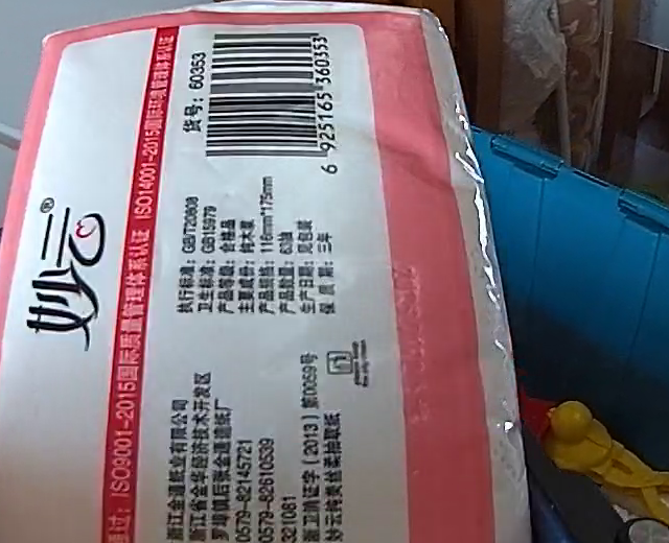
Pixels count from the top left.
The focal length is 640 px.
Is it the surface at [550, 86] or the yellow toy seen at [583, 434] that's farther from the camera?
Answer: the surface at [550, 86]
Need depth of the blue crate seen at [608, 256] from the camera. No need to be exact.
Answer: 45 cm
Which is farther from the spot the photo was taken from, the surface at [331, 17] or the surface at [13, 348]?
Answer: the surface at [331, 17]
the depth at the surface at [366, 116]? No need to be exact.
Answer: 11 cm
